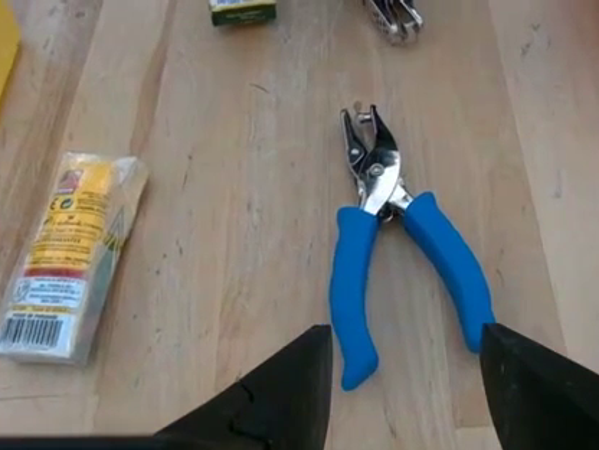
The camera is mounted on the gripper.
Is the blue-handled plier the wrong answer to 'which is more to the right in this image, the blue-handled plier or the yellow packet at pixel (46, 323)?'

no

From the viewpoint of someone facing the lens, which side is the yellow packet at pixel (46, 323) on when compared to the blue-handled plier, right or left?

right

